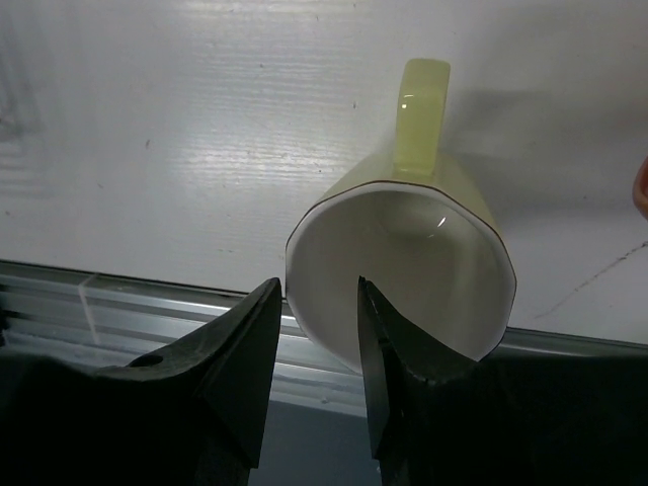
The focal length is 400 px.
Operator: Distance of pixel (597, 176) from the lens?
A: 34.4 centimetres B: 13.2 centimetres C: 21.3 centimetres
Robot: C
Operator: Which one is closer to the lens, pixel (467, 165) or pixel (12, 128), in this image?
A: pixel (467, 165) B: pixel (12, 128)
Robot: A
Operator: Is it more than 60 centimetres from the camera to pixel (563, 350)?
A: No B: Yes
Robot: A
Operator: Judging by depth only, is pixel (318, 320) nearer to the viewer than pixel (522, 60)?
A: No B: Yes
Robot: B
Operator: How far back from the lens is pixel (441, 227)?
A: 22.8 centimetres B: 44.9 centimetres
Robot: A
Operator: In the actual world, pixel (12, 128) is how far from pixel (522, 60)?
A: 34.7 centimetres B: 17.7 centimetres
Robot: A
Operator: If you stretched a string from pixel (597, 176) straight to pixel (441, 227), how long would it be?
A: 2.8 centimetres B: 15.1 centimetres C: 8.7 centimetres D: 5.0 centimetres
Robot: C
